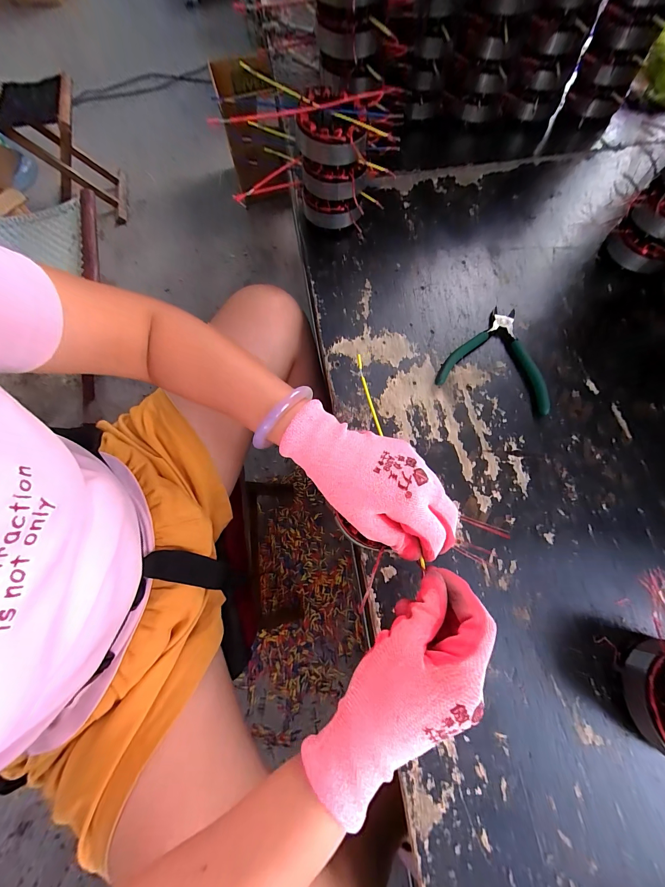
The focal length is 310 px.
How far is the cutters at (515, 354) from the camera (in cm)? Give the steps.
Edge pixels: (437, 371), (550, 407)
Real size ≈ 14.9 cm
Apparent size = √((550 - 437)² + (407 - 371)²) = 119 px
Distance = focal length · real size / apparent size = 310 · 14.9 / 119 = 38.8 cm
